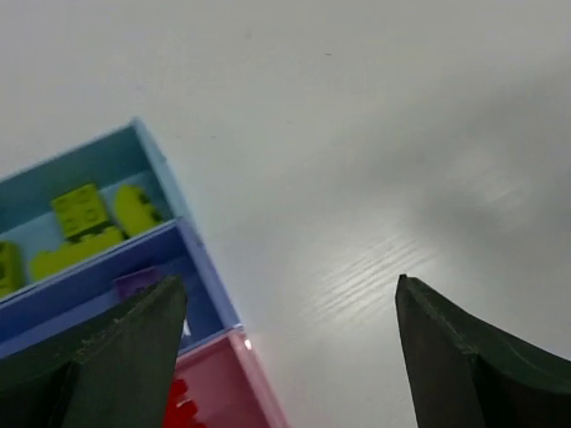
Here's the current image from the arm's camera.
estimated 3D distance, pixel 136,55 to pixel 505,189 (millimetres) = 319
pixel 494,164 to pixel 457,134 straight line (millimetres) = 37
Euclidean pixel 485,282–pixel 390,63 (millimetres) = 195
